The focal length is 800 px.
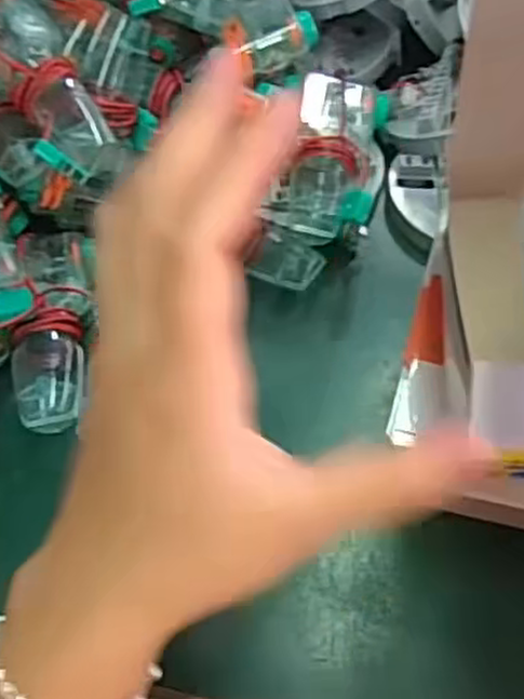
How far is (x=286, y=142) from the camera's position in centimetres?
19.5

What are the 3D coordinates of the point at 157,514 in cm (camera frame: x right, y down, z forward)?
(-2.8, 4.5, 22.1)

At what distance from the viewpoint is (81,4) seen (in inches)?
18.47

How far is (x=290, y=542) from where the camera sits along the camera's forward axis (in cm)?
22.3

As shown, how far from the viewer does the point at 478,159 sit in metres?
0.328

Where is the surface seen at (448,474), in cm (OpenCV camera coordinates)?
(5.4, 3.6, 22.4)

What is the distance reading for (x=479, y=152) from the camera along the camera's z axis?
1.074ft

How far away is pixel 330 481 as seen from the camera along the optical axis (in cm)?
22.2

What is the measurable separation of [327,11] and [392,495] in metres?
0.388

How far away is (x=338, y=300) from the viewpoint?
1.550 ft

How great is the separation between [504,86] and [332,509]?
195 mm

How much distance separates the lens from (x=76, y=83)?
0.445 m

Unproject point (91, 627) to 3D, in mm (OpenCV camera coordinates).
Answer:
(-49, 80, 234)

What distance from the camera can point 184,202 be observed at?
0.626 ft
